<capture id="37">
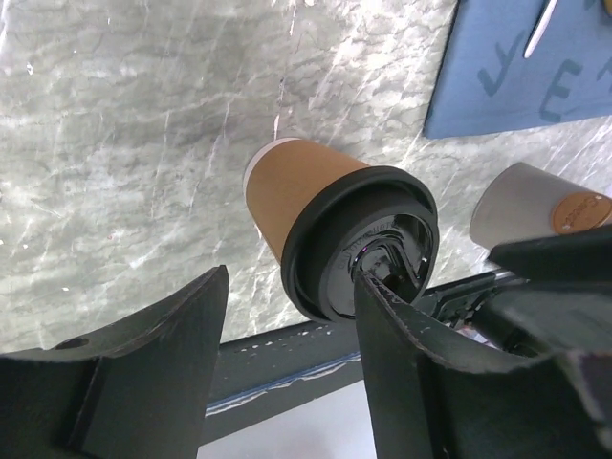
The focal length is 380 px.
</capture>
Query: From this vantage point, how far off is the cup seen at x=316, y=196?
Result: approximately 16.9 cm
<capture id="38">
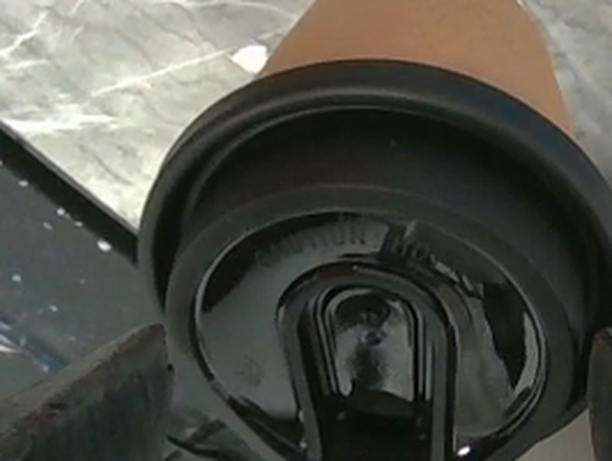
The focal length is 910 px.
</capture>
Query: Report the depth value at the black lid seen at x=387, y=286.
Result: approximately 14.4 cm
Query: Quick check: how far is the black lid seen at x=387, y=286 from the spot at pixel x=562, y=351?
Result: approximately 3.0 cm
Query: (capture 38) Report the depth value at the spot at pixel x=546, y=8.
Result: approximately 21.8 cm
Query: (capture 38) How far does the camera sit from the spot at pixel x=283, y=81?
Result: approximately 14.3 cm
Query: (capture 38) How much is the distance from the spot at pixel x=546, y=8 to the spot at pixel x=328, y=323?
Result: approximately 11.0 cm
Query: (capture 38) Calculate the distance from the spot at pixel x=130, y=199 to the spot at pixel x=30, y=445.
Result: approximately 18.7 cm
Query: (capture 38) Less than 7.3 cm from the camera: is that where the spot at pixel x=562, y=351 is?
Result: no
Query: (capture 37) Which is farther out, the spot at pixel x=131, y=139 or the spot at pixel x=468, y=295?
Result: the spot at pixel x=468, y=295
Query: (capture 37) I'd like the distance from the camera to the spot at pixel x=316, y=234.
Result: approximately 16.7 cm
